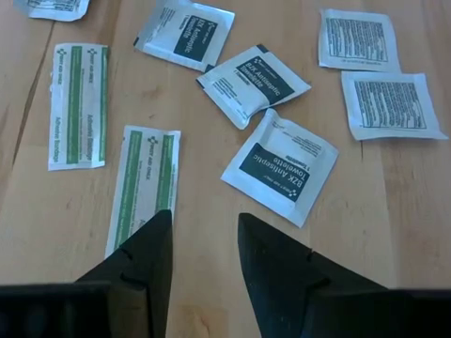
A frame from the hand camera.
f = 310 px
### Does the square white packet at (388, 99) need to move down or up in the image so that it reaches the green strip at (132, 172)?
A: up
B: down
B

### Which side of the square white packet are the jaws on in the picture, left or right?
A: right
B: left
B

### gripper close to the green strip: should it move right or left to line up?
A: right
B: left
B

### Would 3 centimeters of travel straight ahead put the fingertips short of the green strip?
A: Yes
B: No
A

